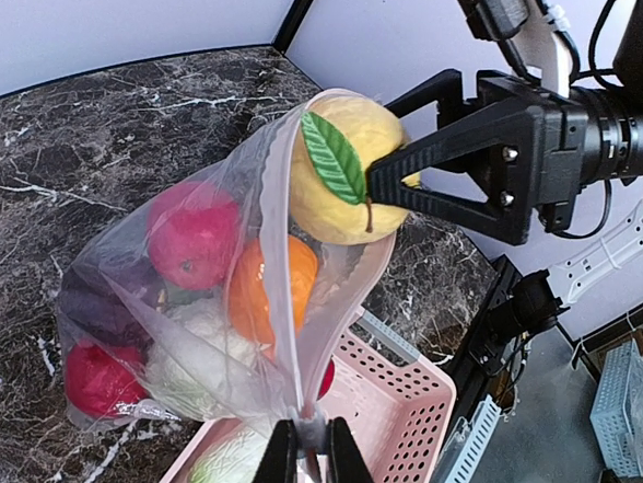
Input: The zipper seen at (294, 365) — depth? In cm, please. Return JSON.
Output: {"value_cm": 10.0}
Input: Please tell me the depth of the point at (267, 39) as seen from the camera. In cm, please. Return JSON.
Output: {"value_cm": 80.5}
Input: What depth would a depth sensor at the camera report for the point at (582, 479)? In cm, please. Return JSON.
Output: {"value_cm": 50.1}
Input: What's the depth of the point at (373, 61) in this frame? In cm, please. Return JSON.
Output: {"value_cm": 74.5}
